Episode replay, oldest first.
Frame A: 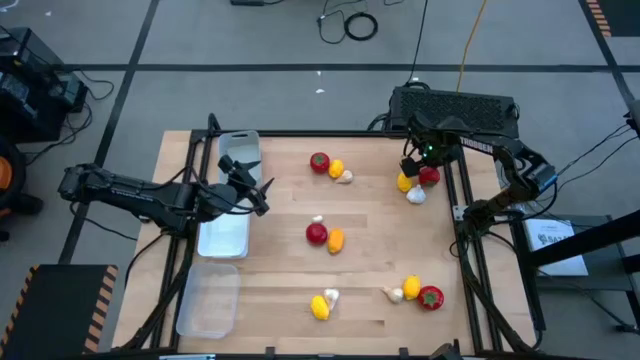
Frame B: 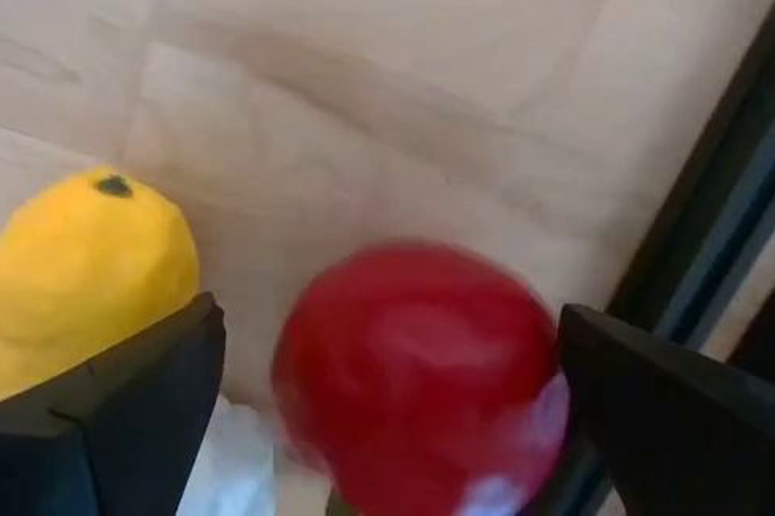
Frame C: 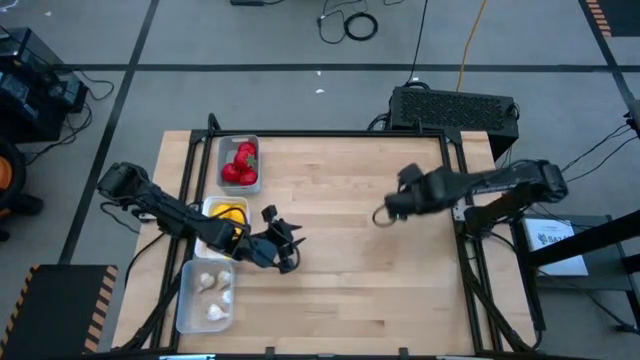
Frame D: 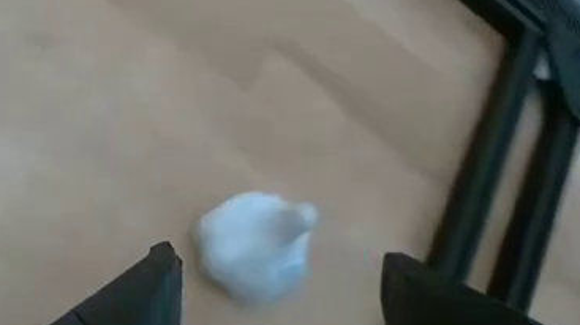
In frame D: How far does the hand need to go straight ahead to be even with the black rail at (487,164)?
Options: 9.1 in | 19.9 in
9.1 in
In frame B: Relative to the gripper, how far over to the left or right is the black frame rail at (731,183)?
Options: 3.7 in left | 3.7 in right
3.7 in right
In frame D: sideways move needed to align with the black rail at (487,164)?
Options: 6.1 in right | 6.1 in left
6.1 in right
